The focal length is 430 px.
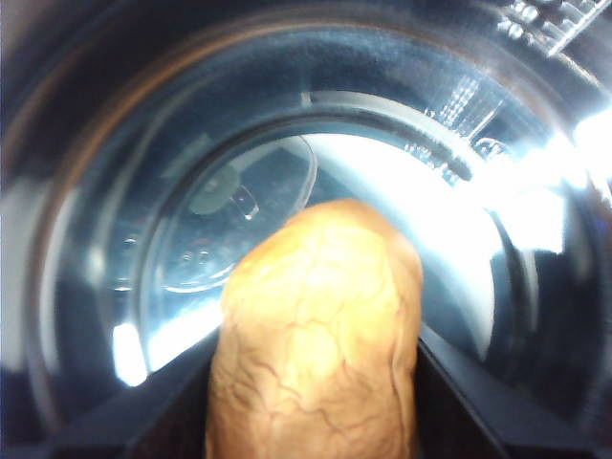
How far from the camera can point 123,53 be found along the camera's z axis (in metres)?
0.112

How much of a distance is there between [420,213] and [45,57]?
116 millimetres

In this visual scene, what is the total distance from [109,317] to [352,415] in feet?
0.344

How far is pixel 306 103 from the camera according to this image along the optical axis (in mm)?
151

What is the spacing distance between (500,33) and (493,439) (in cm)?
9.8

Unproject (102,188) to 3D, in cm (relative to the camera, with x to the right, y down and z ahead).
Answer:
(-7.0, -1.3, 14.4)

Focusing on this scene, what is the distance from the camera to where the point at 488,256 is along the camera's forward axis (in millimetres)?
143

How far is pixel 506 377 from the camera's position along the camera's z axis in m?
0.137

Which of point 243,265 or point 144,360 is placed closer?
point 243,265

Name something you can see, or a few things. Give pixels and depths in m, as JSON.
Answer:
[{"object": "potato", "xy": [316, 335], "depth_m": 0.086}]

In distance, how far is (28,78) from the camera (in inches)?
3.86

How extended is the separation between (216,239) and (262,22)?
0.073 meters

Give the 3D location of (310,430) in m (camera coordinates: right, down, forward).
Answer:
(-0.001, 0.037, 0.079)

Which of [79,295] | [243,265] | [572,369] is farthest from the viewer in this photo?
[79,295]

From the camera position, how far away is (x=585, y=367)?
0.123m

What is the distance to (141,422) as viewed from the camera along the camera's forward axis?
74mm

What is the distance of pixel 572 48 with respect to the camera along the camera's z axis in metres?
0.103

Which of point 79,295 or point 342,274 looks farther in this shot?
point 79,295
